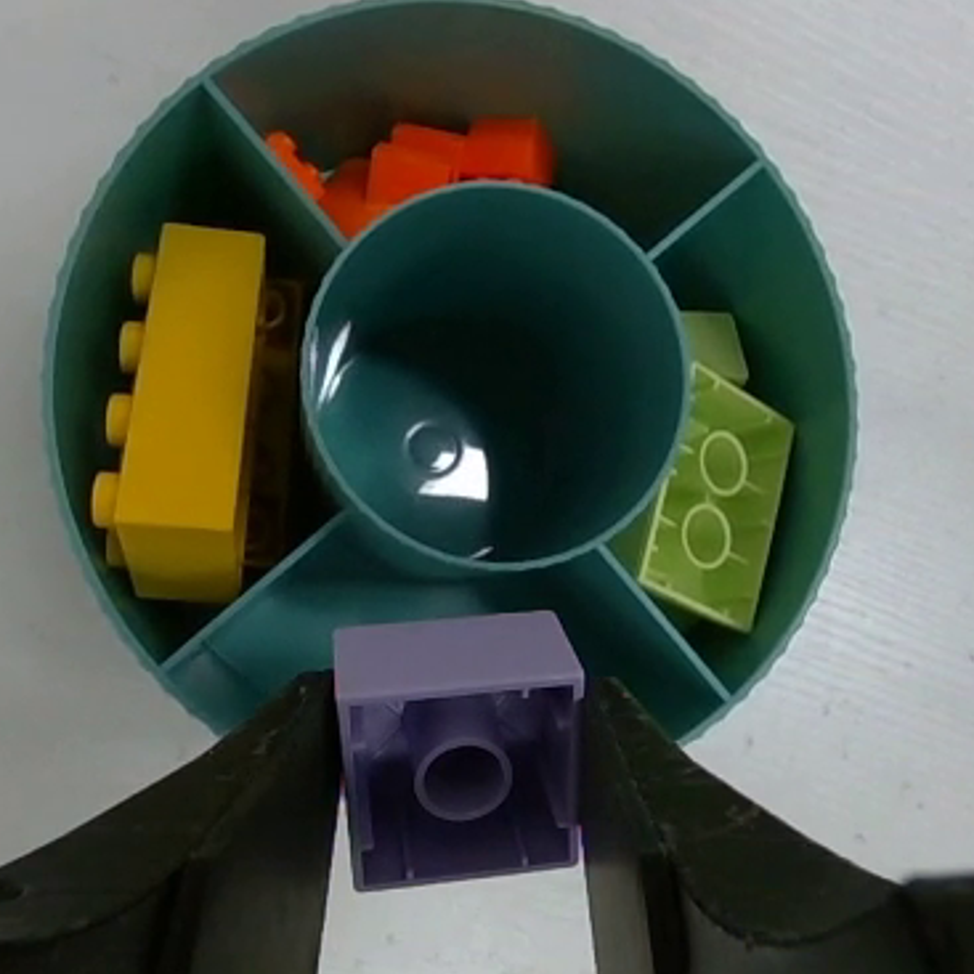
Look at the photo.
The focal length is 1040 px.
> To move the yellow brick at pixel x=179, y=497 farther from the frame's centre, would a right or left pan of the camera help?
right
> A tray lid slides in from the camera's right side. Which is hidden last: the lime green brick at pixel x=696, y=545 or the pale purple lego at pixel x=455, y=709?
the pale purple lego
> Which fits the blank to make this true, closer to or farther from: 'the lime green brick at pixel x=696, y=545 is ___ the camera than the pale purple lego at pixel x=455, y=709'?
farther from
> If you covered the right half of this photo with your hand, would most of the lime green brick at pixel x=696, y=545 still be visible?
no
